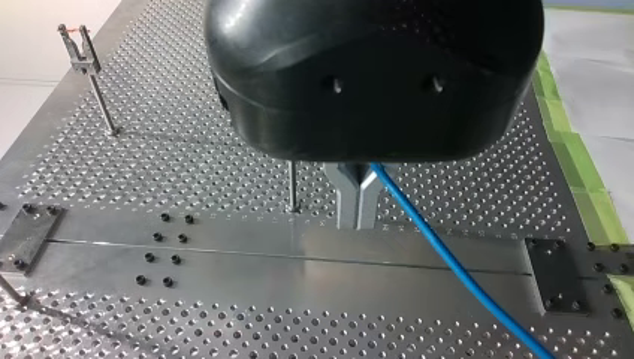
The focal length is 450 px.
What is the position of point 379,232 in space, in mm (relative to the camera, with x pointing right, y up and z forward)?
(73, -50, 581)

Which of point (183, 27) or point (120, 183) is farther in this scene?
point (183, 27)

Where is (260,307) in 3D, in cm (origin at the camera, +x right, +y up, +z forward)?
(-6.8, -12.6, 50.5)

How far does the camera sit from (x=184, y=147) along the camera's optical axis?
2.204 feet

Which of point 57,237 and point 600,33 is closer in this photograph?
point 57,237

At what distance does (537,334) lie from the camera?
0.497 metres

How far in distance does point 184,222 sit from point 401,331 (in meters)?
0.298

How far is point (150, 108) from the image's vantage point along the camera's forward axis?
0.728m

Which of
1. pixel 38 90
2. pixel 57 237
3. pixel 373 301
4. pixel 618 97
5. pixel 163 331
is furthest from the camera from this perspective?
pixel 38 90

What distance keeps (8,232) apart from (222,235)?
10.11 inches

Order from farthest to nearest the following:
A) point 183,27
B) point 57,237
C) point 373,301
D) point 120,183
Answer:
point 183,27, point 120,183, point 57,237, point 373,301

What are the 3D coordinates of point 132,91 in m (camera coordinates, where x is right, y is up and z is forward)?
(-0.314, 0.168, 0.754)

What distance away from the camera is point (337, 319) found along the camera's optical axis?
0.500m

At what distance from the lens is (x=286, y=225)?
58.5 centimetres

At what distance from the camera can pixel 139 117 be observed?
0.713m

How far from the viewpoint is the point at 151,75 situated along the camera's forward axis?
78.5cm

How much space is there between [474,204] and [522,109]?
24.5cm

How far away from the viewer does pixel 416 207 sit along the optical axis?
2.002 ft

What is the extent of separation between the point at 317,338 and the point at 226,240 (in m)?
0.170

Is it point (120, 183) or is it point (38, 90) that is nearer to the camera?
point (120, 183)

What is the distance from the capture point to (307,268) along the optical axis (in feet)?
1.780

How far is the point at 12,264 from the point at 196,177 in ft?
0.775

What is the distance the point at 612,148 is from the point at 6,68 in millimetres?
2042
